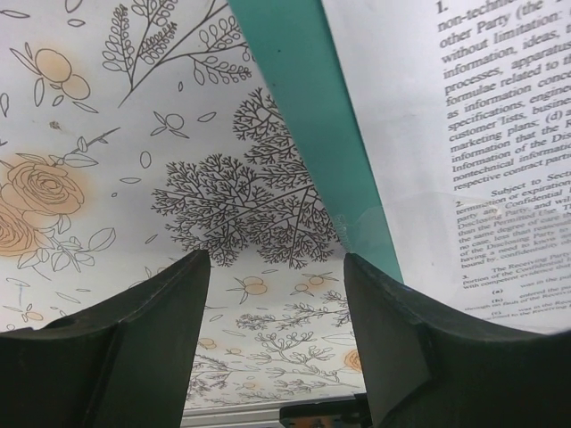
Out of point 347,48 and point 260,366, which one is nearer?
point 347,48

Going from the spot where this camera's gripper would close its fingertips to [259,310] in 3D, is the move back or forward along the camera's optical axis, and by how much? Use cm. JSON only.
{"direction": "forward", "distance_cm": 3.8}

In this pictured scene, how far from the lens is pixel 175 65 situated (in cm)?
10.0

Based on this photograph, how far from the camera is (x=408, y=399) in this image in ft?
0.25

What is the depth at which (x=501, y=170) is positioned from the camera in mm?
120

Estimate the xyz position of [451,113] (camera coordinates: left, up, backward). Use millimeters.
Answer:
(-53, 32, -107)

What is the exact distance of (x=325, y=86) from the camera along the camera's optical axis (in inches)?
4.04

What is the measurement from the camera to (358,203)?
134 mm

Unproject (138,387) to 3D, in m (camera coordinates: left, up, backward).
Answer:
(0.031, -0.038, -0.077)

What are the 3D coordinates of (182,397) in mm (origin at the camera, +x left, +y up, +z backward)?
(31, -58, -112)

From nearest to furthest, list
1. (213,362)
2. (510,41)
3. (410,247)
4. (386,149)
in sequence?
1. (510,41)
2. (386,149)
3. (410,247)
4. (213,362)

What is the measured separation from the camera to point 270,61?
0.10 meters

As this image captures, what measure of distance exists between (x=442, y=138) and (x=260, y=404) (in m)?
0.26

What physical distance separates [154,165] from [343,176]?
67mm

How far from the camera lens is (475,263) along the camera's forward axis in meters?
0.16

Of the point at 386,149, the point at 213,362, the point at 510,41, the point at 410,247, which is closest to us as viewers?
the point at 510,41

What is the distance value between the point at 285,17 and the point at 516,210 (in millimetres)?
111

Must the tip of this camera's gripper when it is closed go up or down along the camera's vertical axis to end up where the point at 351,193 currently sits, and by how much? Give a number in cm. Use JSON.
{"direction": "up", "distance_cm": 2.7}

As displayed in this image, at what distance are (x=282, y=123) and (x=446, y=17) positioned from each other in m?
0.05

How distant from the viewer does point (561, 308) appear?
0.579 feet

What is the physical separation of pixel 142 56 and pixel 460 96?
0.307 ft

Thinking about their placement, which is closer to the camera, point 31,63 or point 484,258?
point 31,63

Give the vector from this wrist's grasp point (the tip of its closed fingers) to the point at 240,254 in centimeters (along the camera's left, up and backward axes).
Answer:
(1.6, 0.1, -0.7)

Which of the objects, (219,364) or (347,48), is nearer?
(347,48)

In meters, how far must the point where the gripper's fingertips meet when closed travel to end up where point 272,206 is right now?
0.03

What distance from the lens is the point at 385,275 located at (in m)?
0.11

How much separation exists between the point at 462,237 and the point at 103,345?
13.7 cm
